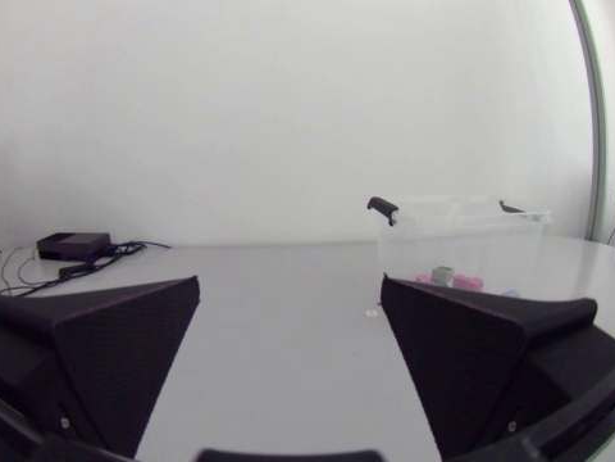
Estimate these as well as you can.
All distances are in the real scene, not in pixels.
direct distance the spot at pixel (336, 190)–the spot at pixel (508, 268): 51.3 centimetres.
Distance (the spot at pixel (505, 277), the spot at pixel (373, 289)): 25.0 centimetres.
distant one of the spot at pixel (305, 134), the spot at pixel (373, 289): The spot at pixel (305, 134).
